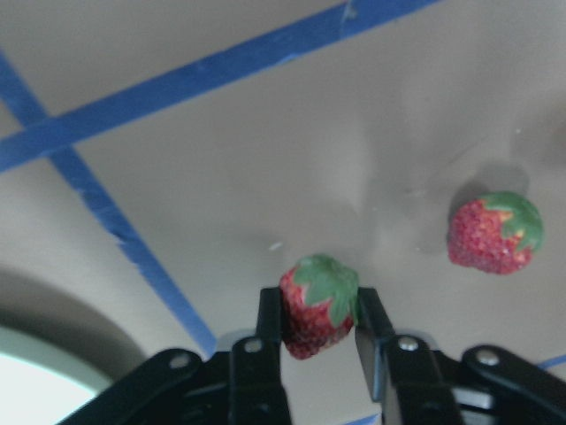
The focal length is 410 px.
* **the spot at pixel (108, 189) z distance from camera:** 6 inches
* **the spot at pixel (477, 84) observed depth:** 5 inches
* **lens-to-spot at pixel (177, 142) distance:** 5 inches
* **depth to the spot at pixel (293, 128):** 5 inches
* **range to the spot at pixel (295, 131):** 5 inches
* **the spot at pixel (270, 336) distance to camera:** 5 inches
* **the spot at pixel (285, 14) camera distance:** 5 inches
